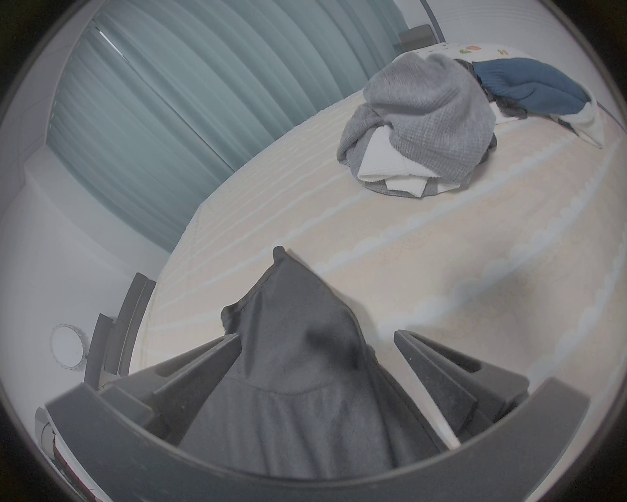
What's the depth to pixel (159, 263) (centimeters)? around 178.9 centimeters
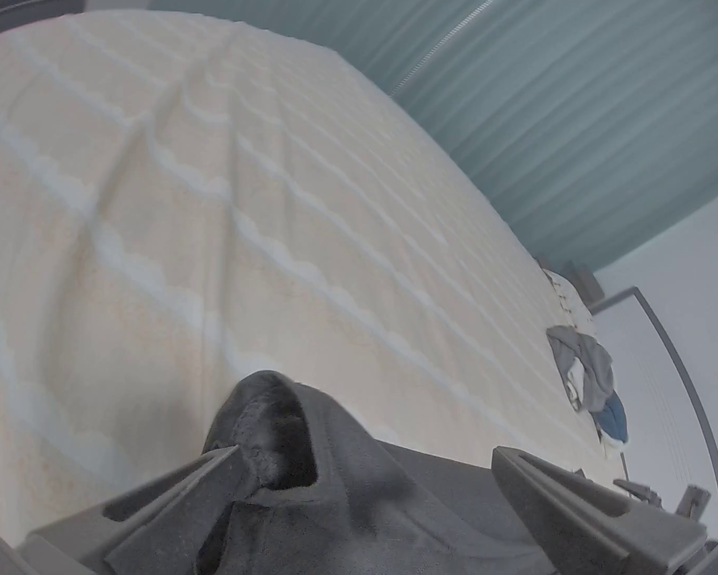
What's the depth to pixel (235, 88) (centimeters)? around 26.1 centimeters
